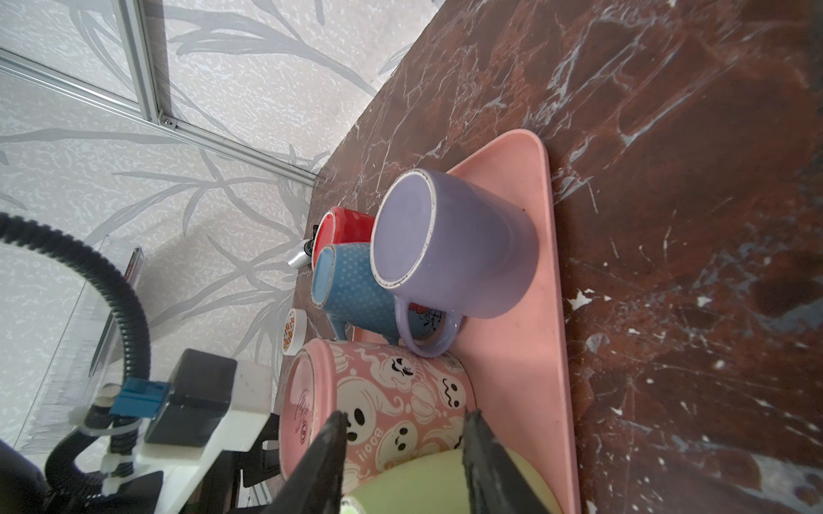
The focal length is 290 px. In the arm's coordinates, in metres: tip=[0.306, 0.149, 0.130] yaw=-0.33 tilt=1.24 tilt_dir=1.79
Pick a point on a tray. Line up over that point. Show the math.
Tray: at (510, 350)
Where the gripper would land: (574, 419)
Gap right in the image ~ -0.038 m
Gap up in the image ~ 0.039 m
Image right, in the arm's axes = (cos(yaw), sin(yaw)) = (cos(-0.33), sin(-0.33)) = (0.946, -0.324)
Image up, in the arm's axes = (-sin(yaw), cos(yaw)) = (0.324, 0.946)
Move = gap right * image right + gap up * image up = -0.038 * (0.946, -0.324) + 0.039 * (0.324, 0.946) = (-0.023, 0.049) m
Target = tip + move = (0.306, 0.149) + (-0.023, 0.049) = (0.283, 0.198) m
Distance to move = sqrt((-0.023)**2 + 0.049**2) = 0.054 m
Already lined up (within 0.02 m)? 0.054 >= 0.02, so no
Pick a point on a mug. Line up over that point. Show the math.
Mug: at (452, 240)
Where the gripper would land: (574, 419)
Gap right in the image ~ -0.010 m
Gap up in the image ~ 0.083 m
Image right, in the arm's axes = (cos(yaw), sin(yaw)) = (cos(-0.33), sin(-0.33)) = (0.946, -0.324)
Image up, in the arm's axes = (-sin(yaw), cos(yaw)) = (0.324, 0.946)
Move = gap right * image right + gap up * image up = -0.010 * (0.946, -0.324) + 0.083 * (0.324, 0.946) = (0.017, 0.082) m
Target = tip + move = (0.306, 0.149) + (0.017, 0.082) = (0.323, 0.231) m
Distance to move = sqrt(0.017**2 + 0.082**2) = 0.084 m
Already lined up (within 0.02 m)? 0.084 >= 0.02, so no
